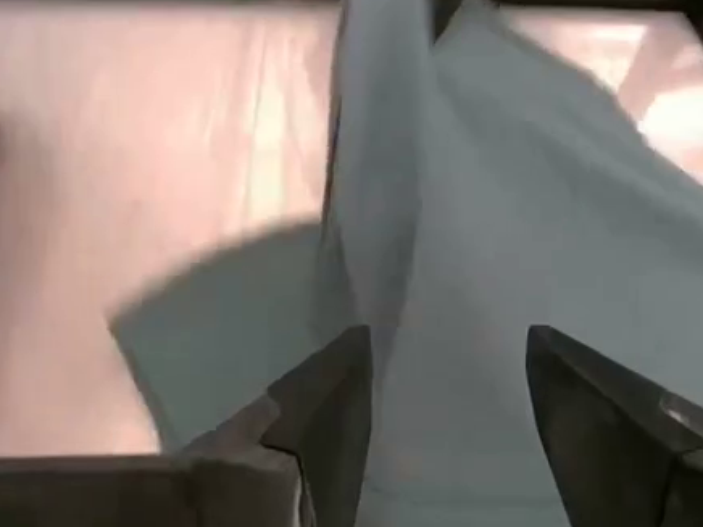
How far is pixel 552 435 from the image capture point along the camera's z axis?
8.9 centimetres

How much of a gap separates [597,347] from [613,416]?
265mm

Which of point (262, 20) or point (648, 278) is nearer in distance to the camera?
point (648, 278)

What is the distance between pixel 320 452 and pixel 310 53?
1.590ft

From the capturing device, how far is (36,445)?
0.29 meters

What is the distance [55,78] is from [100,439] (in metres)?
0.33

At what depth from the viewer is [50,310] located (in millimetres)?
339

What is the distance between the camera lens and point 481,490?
26.8cm

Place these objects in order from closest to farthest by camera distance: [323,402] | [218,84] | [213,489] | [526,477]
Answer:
[213,489] < [323,402] < [526,477] < [218,84]

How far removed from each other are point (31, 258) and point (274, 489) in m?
0.37

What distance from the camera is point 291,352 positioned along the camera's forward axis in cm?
32.0

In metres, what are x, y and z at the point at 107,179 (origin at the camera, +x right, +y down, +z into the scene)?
(-0.179, -0.062, 0.403)

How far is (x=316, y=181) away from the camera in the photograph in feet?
1.32

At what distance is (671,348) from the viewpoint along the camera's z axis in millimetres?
304

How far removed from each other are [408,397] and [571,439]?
8.51 inches

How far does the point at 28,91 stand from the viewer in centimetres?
45.9

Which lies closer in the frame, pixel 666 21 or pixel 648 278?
pixel 648 278

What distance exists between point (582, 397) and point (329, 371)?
0.04m

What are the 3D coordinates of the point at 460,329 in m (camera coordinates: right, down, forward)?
(0.065, 0.039, 0.305)

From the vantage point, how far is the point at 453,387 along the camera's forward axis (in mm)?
292

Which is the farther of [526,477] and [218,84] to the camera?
[218,84]

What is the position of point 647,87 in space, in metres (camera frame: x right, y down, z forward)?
(0.276, -0.164, 0.460)

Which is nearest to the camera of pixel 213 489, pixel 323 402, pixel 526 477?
pixel 213 489
